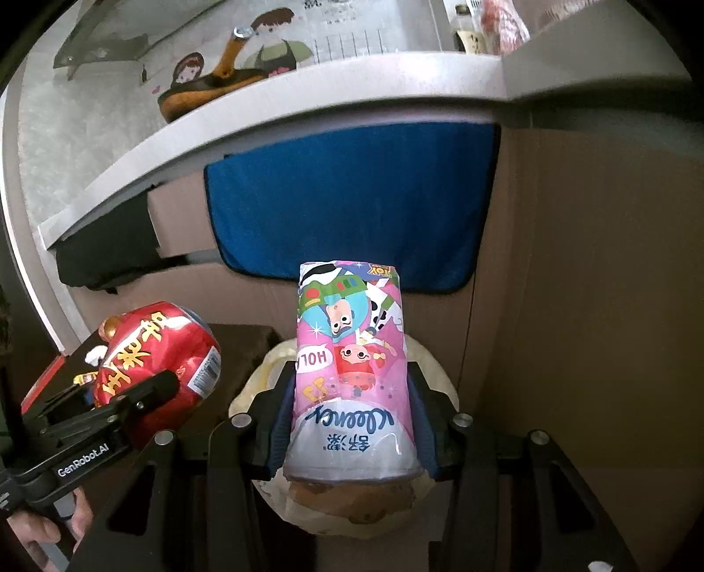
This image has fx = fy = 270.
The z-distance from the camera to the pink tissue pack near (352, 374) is 3.8 inches.
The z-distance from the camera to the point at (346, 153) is 10.7 inches.
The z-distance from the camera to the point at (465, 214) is 11.1 inches.
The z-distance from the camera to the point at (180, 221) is 14.4 inches.
